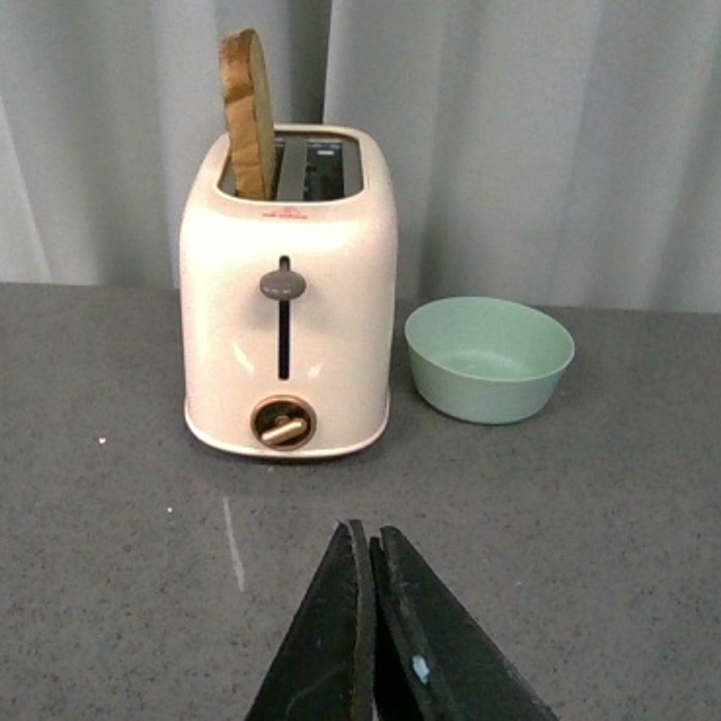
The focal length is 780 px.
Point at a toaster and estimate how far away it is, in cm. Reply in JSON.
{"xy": [286, 278], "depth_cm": 40.8}
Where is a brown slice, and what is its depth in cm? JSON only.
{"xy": [243, 69], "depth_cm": 45.4}
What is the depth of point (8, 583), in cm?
41.9
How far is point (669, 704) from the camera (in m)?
0.361
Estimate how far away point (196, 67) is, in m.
0.598
